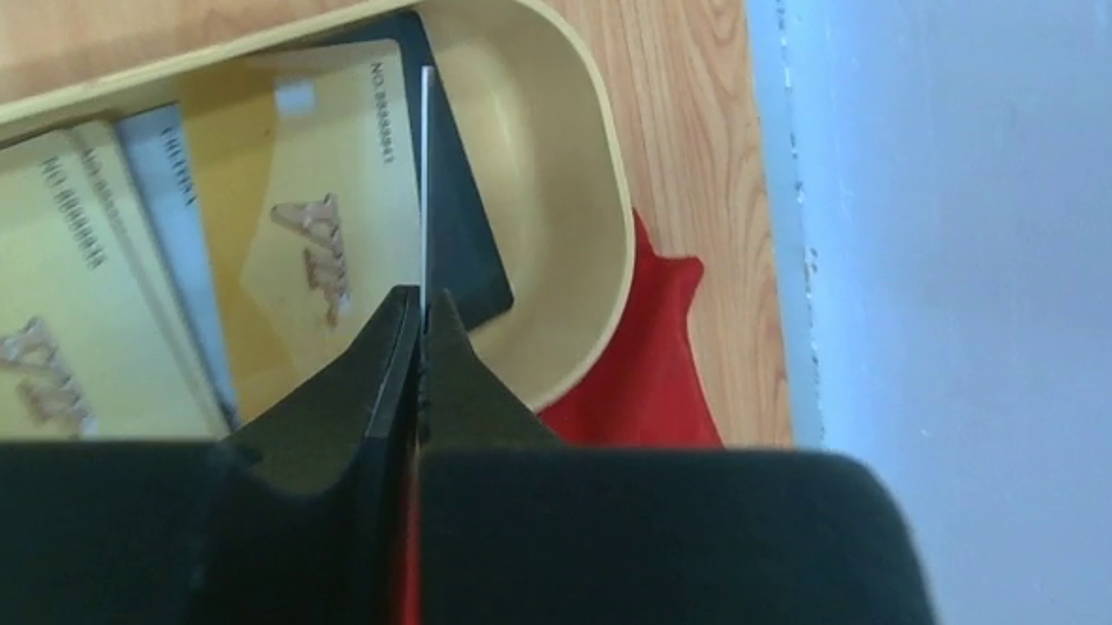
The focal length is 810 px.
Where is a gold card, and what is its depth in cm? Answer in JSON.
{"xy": [296, 117], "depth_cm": 19.2}
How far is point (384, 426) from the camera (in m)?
0.084
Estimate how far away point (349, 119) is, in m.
0.198
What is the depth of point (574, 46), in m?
0.197
